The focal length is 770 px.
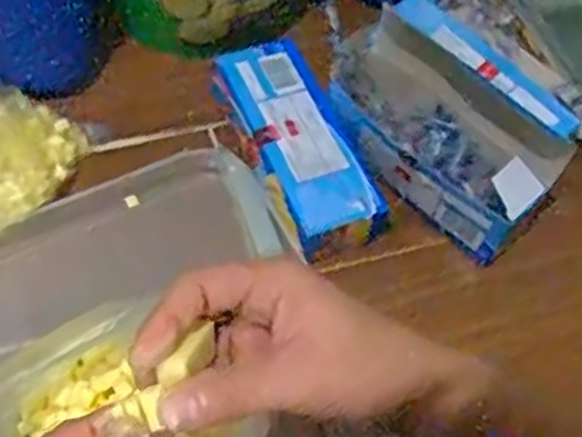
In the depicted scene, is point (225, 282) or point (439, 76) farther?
point (439, 76)

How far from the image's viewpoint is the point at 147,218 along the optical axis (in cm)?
59.5

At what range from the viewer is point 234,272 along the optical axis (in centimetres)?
31.7

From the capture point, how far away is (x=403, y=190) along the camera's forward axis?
58.8 cm

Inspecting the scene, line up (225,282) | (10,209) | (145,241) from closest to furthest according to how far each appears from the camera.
(225,282) → (10,209) → (145,241)

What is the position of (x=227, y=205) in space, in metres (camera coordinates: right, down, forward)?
(-0.050, -0.010, 0.598)

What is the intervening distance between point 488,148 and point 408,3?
15.2 centimetres

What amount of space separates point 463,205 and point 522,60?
170 mm

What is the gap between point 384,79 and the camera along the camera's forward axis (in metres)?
0.602

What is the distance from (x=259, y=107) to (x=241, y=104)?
16mm

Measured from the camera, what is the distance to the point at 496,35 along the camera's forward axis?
652 mm

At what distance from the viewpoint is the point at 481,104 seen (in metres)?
0.549

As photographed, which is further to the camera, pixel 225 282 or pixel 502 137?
pixel 502 137

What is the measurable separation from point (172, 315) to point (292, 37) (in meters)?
0.365

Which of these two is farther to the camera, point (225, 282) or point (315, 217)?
point (315, 217)

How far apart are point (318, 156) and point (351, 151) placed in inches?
1.12

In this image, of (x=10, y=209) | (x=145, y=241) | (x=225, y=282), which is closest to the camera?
(x=225, y=282)

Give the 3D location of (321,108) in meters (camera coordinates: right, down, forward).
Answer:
(0.024, -0.085, 0.595)

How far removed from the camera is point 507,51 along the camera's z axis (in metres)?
0.643

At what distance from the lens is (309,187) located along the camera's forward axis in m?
0.557

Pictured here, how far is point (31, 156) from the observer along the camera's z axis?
1.855ft

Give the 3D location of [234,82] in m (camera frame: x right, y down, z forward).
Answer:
(-0.045, -0.107, 0.602)
